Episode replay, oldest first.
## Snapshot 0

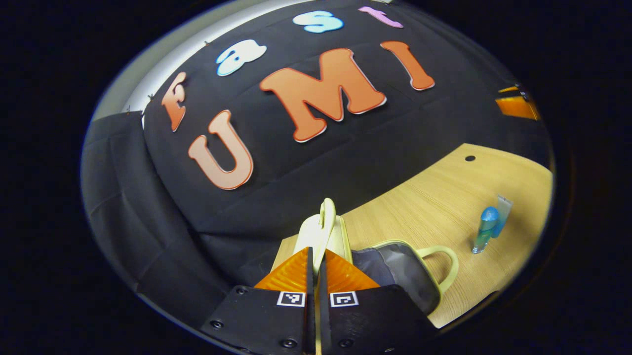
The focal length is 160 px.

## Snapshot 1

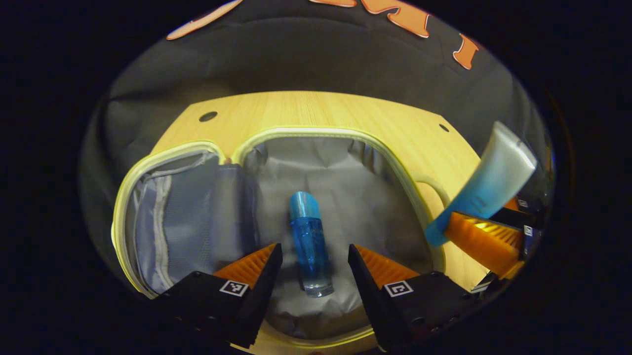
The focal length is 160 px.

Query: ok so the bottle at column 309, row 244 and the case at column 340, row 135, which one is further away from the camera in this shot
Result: the case
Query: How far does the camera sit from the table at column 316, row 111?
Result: 38.3cm
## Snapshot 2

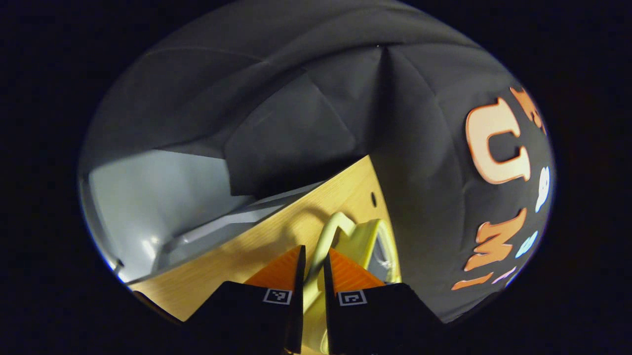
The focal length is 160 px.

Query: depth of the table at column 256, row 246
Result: 12.8cm
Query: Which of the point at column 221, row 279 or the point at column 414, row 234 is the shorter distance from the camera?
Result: the point at column 221, row 279
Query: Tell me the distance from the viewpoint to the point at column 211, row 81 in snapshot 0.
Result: 40.4cm
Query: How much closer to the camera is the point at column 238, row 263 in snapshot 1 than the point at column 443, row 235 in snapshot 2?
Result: 40.1cm
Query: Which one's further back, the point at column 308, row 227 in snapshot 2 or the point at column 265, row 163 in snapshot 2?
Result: the point at column 265, row 163 in snapshot 2
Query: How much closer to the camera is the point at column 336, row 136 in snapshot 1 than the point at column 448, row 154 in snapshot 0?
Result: 23.1cm
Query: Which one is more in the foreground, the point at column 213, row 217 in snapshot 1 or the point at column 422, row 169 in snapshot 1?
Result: the point at column 213, row 217 in snapshot 1
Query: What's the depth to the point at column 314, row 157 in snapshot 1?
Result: 25.8cm
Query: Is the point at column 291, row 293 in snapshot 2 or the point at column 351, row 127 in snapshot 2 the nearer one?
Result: the point at column 291, row 293 in snapshot 2
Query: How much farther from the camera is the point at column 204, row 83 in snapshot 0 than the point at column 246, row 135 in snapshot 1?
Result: 10.8cm
